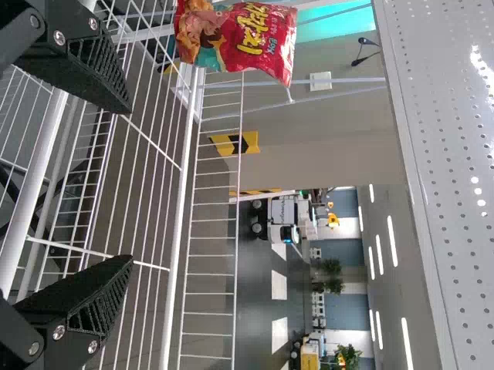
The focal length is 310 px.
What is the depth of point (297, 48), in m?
1.848
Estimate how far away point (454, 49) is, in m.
0.476
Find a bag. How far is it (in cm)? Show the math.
Location: (235, 37)
Edges: (174, 32), (294, 47)
Size in pixels = sqrt((294 - 174)^2 + (47 - 32)^2) = 121 px
True size: about 20.8 cm
Depth = focal length * true size / size in pixels = 310 * 20.8 / 121 = 53.3 cm
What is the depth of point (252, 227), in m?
4.571
